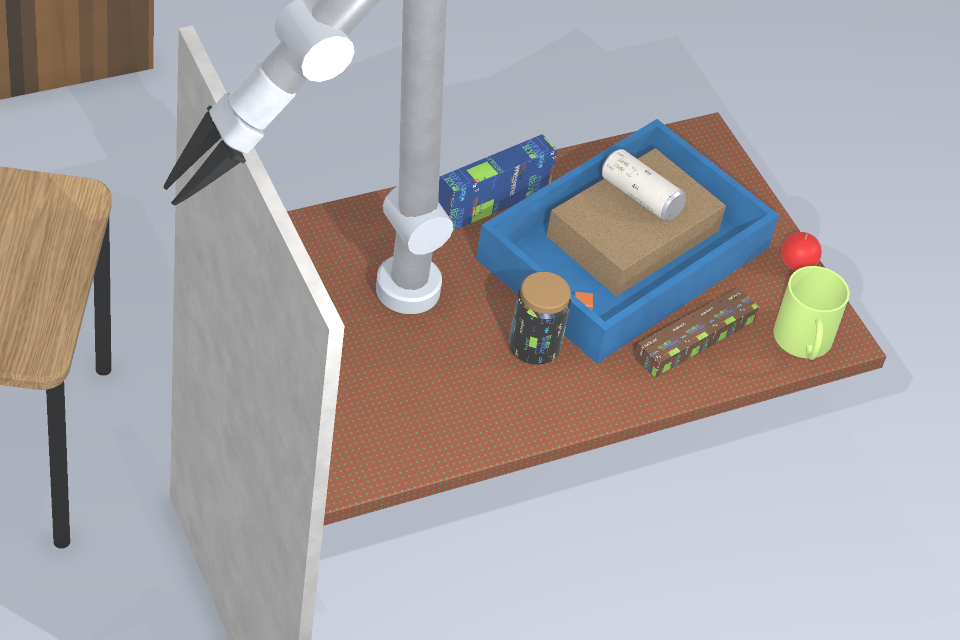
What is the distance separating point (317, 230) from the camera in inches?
132.73

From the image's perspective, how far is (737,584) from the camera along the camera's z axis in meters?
3.856

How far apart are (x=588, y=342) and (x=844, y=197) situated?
1419 millimetres

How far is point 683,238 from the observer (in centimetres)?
338.6

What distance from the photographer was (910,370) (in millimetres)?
4228

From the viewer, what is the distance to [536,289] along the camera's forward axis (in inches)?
124.86

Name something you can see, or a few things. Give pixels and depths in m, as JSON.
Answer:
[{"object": "jar", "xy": [540, 318], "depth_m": 3.164}, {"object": "can", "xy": [644, 185], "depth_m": 3.368}]

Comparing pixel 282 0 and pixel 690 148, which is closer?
pixel 690 148

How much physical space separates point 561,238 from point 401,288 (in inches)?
10.91

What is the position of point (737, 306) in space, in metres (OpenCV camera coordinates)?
(0.382, -0.020, 3.319)

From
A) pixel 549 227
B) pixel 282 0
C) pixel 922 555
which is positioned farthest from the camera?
pixel 282 0

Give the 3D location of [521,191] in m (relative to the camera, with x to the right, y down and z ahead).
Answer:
(0.064, -0.198, 3.439)

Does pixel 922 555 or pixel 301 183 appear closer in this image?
pixel 922 555

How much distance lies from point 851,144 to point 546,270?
4.756ft

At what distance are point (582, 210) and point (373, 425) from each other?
49.7cm

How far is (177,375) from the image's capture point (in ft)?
11.662

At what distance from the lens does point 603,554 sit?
3.865 m

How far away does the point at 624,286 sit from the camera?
3.346m
